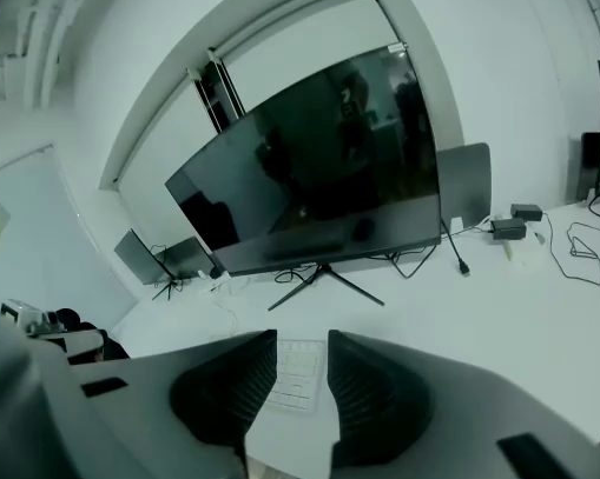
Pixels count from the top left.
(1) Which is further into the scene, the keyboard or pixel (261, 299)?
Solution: pixel (261, 299)
